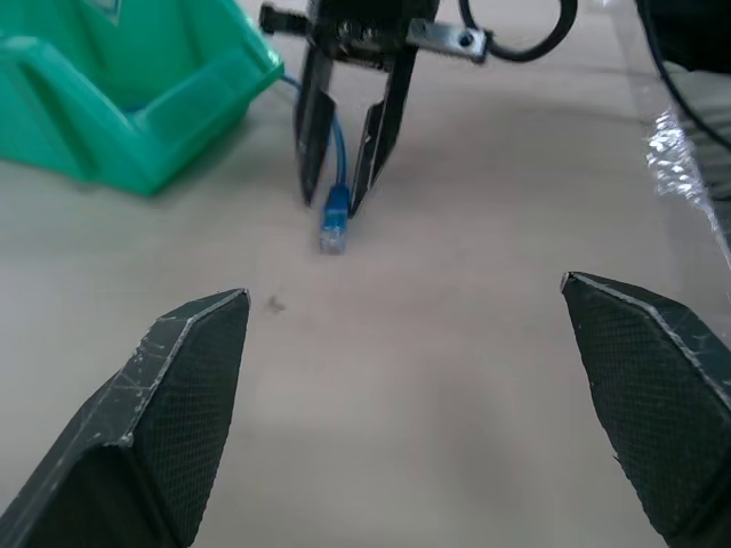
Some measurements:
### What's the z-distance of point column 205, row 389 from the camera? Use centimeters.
7.4

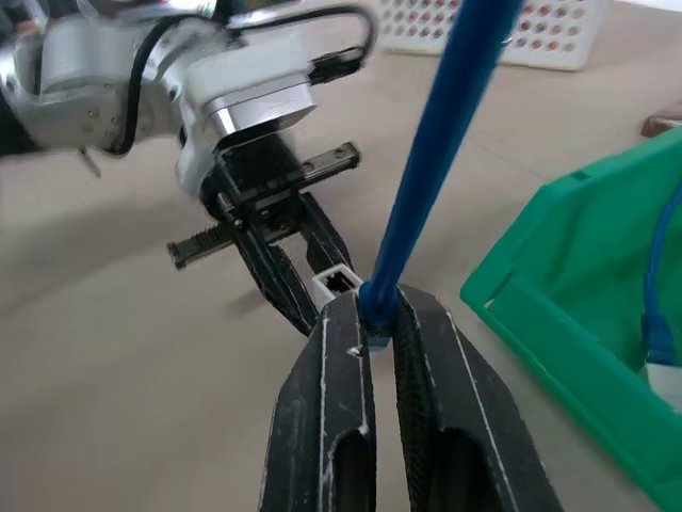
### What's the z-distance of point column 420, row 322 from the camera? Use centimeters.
7.7

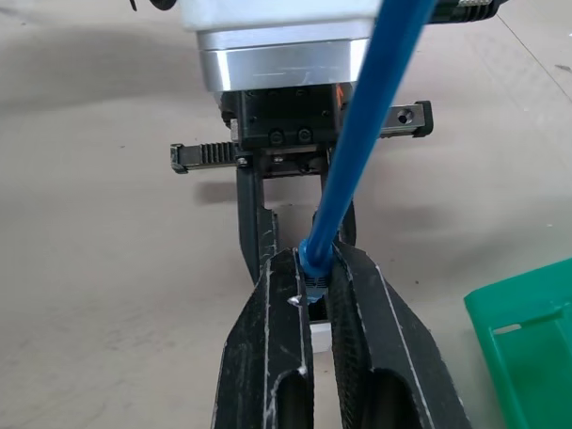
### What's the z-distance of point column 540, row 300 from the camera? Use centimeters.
11.6

